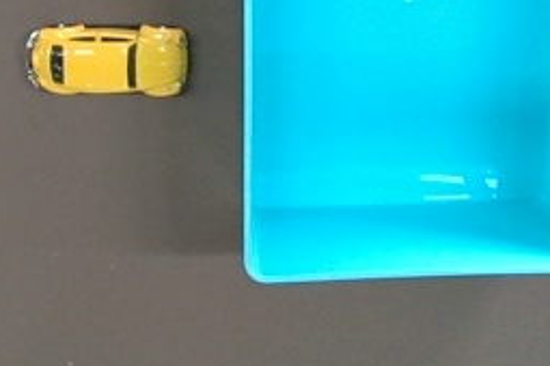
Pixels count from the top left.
the yellow beetle car aperture needed (centimetres):
4.5
true length of the yellow beetle car (centimetres):
10.9
viewer distance to the yellow beetle car (centimetres):
55.7
